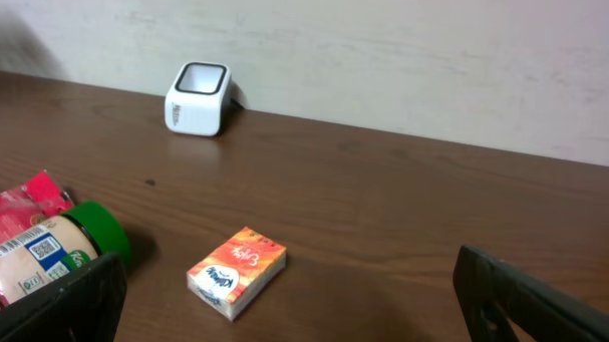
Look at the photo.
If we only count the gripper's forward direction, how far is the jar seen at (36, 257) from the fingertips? 9.5 cm
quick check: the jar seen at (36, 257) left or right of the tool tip left
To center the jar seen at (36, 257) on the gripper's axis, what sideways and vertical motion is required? 16.6 cm left; 7.7 cm down
